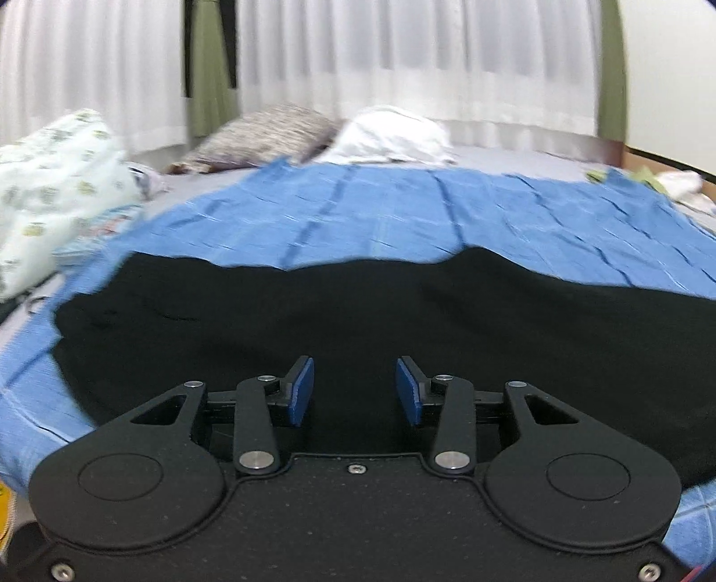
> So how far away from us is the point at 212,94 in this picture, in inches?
58.3 in
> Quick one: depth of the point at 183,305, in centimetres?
24.3 cm
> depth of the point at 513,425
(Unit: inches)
2.9 in
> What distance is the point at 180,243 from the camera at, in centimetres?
41.8 cm
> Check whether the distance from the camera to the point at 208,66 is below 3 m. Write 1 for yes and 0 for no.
1
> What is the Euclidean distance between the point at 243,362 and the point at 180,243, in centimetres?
29.5 cm
